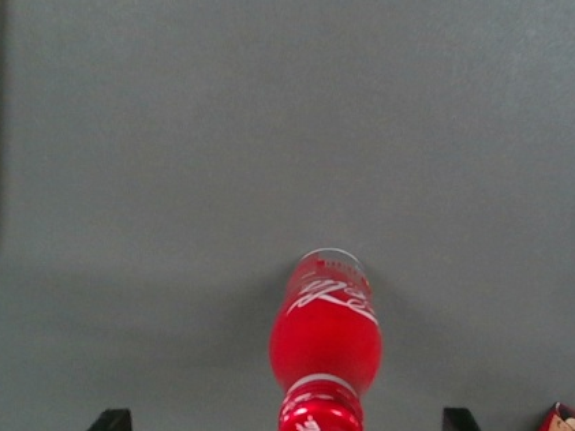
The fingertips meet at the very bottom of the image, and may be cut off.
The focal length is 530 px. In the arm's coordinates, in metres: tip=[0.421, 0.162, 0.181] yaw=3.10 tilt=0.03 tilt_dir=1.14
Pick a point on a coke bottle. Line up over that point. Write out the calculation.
Coke bottle: at (325, 343)
Spot straight below the gripper: (294, 340)
Offset right in the picture ≈ 0.013 m
Offset up in the picture ≈ 0.000 m
Picture right, in the arm's axes = (cos(yaw), sin(yaw)) = (cos(3.10), sin(3.10)) = (-0.999, 0.042)
Picture up, in the arm's axes = (-sin(yaw), cos(yaw)) = (-0.042, -0.999)
Move = offset right × picture right + offset up × picture up = 0.013 × (-0.999, 0.042) + 0.000 × (-0.042, -0.999) = (-0.013, 0.001) m
Target = tip + move = (0.421, 0.162) + (-0.013, 0.001) = (0.408, 0.163) m
Distance to move = √((-0.013)² + 0.001²) = 0.013 m
Already lined up (within 0.02 m)? 0.013 < 0.02, so yes
